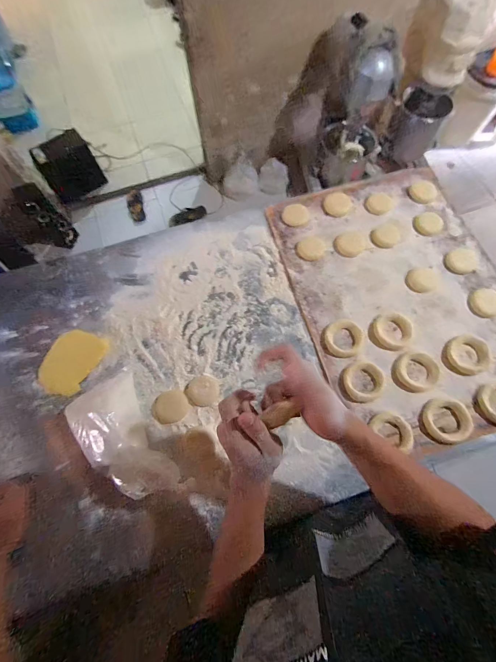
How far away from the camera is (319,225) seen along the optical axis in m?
0.66

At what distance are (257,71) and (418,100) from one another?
2.632 ft

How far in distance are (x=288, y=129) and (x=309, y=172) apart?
27.4cm

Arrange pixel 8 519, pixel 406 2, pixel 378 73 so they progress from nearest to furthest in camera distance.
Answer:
pixel 8 519, pixel 378 73, pixel 406 2

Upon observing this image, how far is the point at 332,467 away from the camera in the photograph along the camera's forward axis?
1.615 feet

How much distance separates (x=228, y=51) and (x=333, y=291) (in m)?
1.44

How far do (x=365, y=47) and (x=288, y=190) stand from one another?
733 mm

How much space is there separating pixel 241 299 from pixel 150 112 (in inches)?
86.44

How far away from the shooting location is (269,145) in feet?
5.64

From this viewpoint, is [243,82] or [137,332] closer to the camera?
[137,332]

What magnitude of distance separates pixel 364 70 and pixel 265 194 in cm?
77.0

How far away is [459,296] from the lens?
1.953 ft

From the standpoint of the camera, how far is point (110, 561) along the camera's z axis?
0.45m

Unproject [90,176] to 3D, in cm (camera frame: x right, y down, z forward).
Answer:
(-94.5, -92.2, 174.5)

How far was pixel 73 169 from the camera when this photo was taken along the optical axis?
1.67 meters

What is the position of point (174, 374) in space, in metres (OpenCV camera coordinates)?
(-0.143, 0.084, 0.556)

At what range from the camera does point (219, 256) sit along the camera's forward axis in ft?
2.13

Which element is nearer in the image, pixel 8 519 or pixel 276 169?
pixel 8 519

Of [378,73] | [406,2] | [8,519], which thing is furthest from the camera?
[406,2]

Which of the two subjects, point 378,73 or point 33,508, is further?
point 378,73

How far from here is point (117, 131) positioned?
1.99m

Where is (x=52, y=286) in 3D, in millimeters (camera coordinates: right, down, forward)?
(-427, -97, 630)

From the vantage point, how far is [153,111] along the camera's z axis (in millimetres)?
2087
